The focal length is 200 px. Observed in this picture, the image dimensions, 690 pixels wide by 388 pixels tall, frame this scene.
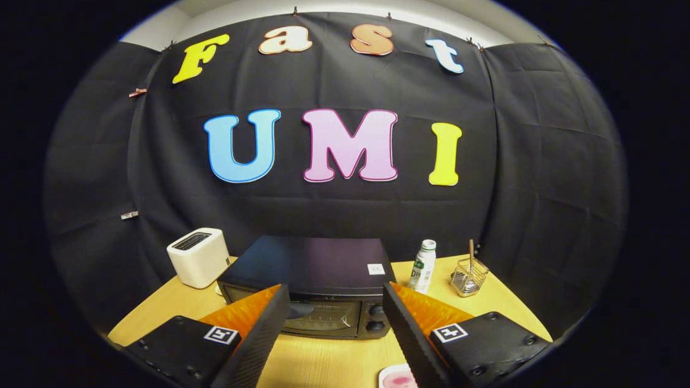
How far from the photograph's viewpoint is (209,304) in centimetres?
37.8

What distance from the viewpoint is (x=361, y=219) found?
79.5cm

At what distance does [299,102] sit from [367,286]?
0.724 meters

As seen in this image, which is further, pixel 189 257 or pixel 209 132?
pixel 209 132

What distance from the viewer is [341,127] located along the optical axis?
72.0 cm

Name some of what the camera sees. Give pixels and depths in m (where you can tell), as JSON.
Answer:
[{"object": "white pop-up toaster", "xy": [199, 257], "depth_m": 0.443}, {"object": "wooden table", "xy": [322, 367]}, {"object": "wire holder", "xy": [469, 276]}, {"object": "black toaster oven", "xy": [315, 268], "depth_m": 0.345}, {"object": "small white bottle", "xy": [424, 265], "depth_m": 0.463}, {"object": "white square plate", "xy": [396, 386]}]

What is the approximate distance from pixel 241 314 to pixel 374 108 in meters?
0.804

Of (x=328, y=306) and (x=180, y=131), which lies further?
(x=180, y=131)

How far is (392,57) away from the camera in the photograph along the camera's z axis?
681 millimetres

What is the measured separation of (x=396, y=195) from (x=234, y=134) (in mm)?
701

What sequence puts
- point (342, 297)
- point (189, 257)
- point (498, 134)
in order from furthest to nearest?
point (498, 134) → point (189, 257) → point (342, 297)

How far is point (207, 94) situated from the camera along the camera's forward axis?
61.9cm

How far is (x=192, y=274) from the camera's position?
41.5 cm

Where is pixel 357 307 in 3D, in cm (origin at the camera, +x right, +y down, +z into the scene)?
(2.3, 21.2, 28.0)

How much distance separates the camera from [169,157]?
24.14 inches

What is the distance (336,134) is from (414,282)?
2.042ft

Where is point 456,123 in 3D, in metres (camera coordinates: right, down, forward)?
(0.507, -0.368, 0.766)

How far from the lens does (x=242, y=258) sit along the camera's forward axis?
36.5cm
